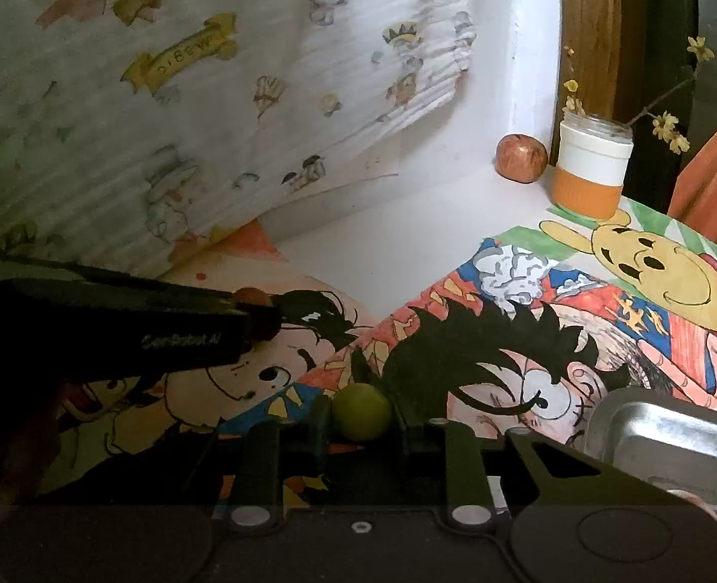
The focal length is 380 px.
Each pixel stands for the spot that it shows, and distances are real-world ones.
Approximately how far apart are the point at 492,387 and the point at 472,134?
1.146ft

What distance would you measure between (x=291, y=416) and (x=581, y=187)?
357 millimetres

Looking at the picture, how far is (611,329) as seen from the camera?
204 millimetres

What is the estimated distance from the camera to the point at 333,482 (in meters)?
0.141

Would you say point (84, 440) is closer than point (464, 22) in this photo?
Yes

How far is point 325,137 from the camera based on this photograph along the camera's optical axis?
267 mm

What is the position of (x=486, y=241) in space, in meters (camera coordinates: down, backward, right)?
(-0.042, -0.292, 0.103)

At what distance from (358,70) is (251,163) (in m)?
0.109

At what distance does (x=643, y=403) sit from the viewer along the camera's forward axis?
0.481ft

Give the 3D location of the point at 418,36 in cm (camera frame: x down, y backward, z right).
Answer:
(-21.5, -26.0, 4.9)

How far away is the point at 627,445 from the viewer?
0.454 ft

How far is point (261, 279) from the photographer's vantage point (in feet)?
0.852

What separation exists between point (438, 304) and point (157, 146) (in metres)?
0.198

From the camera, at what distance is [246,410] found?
0.172m

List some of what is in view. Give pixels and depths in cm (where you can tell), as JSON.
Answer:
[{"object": "red fruit", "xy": [252, 295]}, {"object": "metal tray", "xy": [670, 433], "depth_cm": 13.6}, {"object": "white-and-orange jar", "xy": [592, 170], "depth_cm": 31.9}, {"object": "small green round fruit", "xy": [361, 413], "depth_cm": 13.7}, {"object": "reddish apple", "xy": [521, 159], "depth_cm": 40.1}]

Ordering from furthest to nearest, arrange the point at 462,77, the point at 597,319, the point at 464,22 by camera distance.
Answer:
the point at 462,77, the point at 464,22, the point at 597,319

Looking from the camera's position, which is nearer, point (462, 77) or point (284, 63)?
point (284, 63)

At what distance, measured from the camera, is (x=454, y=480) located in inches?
2.54
